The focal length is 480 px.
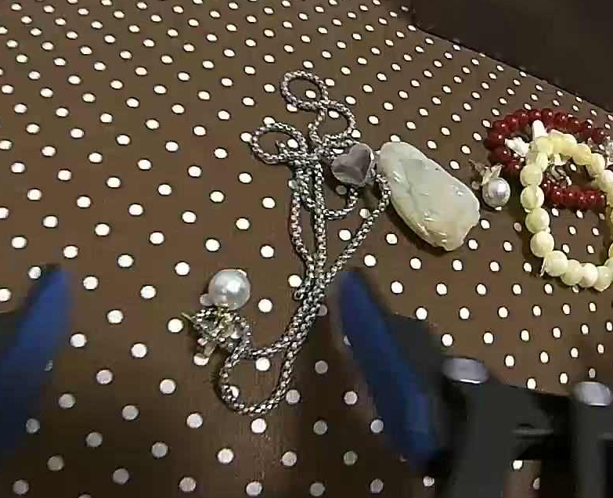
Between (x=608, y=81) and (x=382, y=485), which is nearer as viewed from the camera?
(x=382, y=485)

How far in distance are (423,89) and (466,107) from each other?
0.075 ft

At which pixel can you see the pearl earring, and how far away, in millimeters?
[229,299], 132 millimeters

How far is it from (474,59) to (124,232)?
0.192 metres

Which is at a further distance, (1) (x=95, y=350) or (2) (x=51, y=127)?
(2) (x=51, y=127)

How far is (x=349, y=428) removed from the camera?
0.127 m

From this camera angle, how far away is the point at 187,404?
0.388 feet

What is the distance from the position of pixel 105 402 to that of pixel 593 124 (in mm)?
264

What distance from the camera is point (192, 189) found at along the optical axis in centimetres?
14.8

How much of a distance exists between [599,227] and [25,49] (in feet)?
0.852

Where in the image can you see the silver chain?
[313,208]

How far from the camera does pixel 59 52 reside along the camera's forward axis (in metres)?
0.158

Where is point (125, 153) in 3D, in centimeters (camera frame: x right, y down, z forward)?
(-5.9, -3.0, 14.6)

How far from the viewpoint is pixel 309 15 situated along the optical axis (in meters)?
0.206

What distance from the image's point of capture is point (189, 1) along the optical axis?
190mm

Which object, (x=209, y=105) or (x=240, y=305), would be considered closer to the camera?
(x=240, y=305)

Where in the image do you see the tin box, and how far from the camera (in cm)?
(531, 20), 20.6 cm

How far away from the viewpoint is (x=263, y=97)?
174mm

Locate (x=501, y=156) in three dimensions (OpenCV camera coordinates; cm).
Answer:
(8.2, -3.4, 18.6)

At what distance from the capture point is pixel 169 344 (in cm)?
12.4
